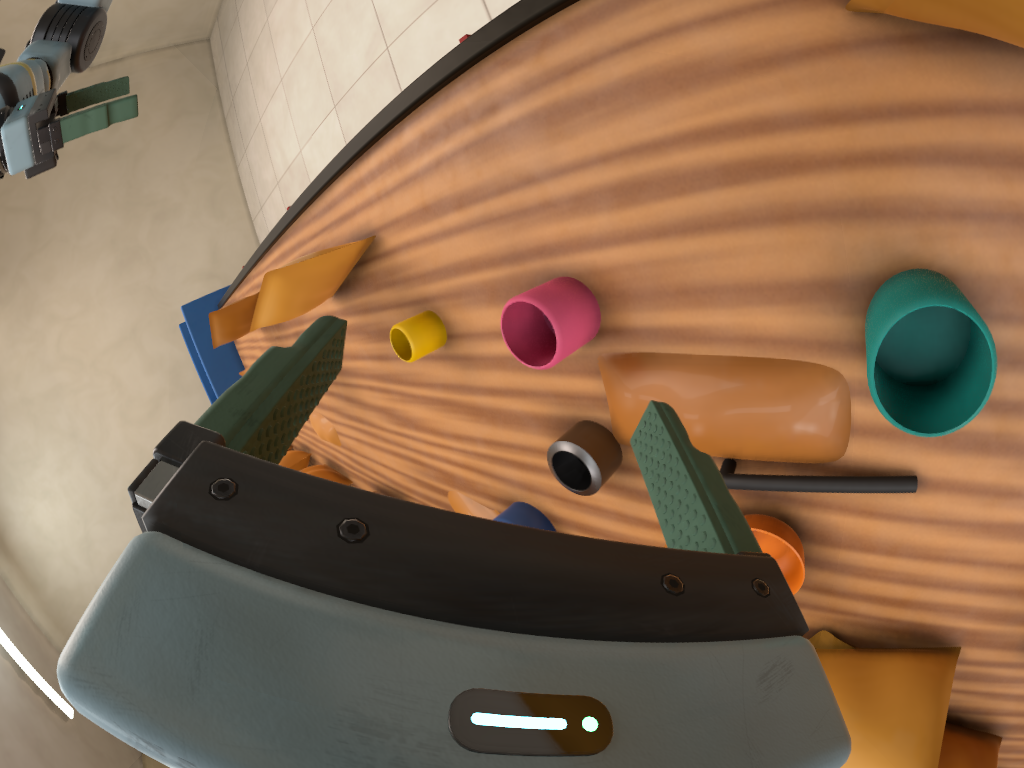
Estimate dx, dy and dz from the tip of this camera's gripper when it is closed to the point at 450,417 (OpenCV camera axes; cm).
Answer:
(-10.2, 5.8, 60.0)

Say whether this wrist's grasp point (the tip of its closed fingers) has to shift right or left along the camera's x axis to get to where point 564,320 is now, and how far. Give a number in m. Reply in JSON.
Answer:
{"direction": "right", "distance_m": 0.055}

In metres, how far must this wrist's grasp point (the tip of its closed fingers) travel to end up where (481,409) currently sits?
0.53

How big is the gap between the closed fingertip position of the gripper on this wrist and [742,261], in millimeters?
284

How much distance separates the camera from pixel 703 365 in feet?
1.26

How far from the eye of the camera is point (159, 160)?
2.76 m

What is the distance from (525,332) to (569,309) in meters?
0.08

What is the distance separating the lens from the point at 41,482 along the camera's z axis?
2102 millimetres

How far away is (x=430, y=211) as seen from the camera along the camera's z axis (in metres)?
0.55

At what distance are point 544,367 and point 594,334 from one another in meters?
0.07

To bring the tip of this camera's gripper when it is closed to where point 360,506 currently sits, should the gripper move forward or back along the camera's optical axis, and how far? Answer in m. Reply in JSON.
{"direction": "back", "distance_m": 0.093}

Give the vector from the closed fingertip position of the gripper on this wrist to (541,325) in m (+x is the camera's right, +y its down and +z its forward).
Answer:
(0.039, -0.067, 0.346)

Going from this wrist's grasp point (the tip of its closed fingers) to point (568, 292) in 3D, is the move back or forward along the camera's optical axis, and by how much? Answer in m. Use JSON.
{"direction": "forward", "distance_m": 0.276}

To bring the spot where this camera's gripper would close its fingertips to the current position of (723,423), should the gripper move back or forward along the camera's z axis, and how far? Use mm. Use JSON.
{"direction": "forward", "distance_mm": 216}

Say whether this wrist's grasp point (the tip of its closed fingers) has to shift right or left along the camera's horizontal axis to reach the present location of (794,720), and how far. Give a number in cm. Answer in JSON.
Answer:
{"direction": "right", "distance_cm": 4.6}

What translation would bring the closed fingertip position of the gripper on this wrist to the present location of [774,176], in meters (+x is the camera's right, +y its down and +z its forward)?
(0.211, -0.163, 0.120)

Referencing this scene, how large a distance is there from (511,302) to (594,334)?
0.326 ft

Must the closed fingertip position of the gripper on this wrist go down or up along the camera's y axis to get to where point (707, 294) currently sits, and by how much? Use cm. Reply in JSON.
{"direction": "up", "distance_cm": 8.1}

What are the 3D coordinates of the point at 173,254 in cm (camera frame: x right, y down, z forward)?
(-306.9, -117.4, 300.7)

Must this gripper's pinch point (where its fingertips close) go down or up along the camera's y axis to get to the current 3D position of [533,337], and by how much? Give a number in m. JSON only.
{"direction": "up", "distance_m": 0.052}
